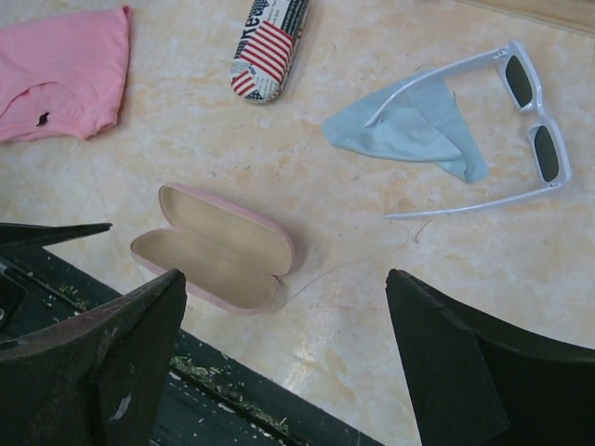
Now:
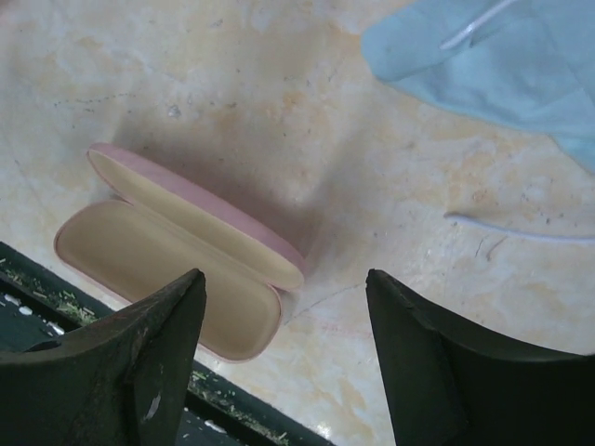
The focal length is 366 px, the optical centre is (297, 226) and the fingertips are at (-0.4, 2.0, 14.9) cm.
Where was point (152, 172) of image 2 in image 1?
[198, 193]
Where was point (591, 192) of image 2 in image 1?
[469, 192]
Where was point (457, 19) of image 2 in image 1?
[372, 111]
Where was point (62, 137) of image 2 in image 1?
[139, 196]
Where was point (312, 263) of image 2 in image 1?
[300, 259]
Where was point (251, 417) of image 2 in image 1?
[256, 406]
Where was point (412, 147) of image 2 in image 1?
[356, 179]
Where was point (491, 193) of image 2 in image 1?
[409, 200]
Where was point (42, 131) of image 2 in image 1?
[126, 194]
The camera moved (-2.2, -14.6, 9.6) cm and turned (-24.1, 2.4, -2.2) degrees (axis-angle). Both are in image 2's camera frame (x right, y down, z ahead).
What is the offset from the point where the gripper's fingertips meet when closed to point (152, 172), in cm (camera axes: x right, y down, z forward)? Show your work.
Same point in image 1: (198, 193)
Lens distortion: small
Corrected for the turn = (198, 193) rotated by (24.1, -2.4, 2.2) degrees = (170, 14)
Shift in y = 14 - 172 = -158 px
Pixels from centre = 14 - 226 = -212 px
Depth = (focal length × move down - pixels from centre × move ahead) / shift = (366 × (-14.6) - (-212) × 9.6) / (-158) = (-5343.6 - (-2035.2)) / (-158) = -3308.4 / (-158) = 20.9 cm
Right of the camera = (x - centre x) × depth / focal length = (152 - 297) × 20.9 / 366 = -8.3 cm
Down from the camera = (y - centre y) × depth / focal length = (172 - 226) × 20.9 / 366 = -3.1 cm
Offset = (right, down, depth) - fingertips = (-8.3, -3.1, 20.9) - (-0.4, 2.0, 14.9) = (-7.9, -5.1, 6.0) cm
If I closed now, would that point be between the fingertips? no
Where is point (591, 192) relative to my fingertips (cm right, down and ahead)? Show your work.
Same point in image 1: (469, 192)
Lens distortion: small
Corrected for the turn = (469, 192) rotated by (24.1, -2.4, 2.2) degrees = (477, 30)
Shift in y = 30 - 192 = -162 px
Pixels from centre = 30 - 226 = -196 px
Depth = (focal length × move down - pixels from centre × move ahead) / shift = (366 × (-14.6) - (-196) × 9.6) / (-162) = (-5343.6 - (-1881.6)) / (-162) = -3462 / (-162) = 21.4 cm
Right of the camera ≈ 17.5 cm
Down from the camera ≈ -2.0 cm
Offset = (right, down, depth) - fingertips = (17.5, -2.0, 21.4) - (-0.4, 2.0, 14.9) = (17.9, -4.0, 6.5) cm
If I closed now, would that point be between the fingertips? no
